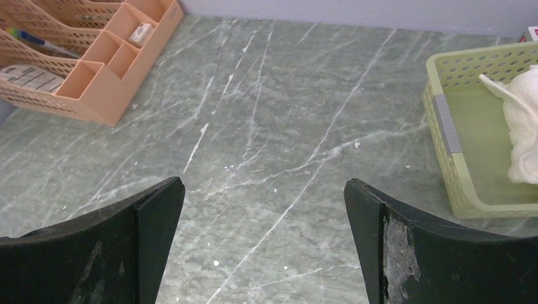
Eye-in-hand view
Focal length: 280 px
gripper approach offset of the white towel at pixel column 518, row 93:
0.185m.
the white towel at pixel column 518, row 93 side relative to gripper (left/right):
Right.
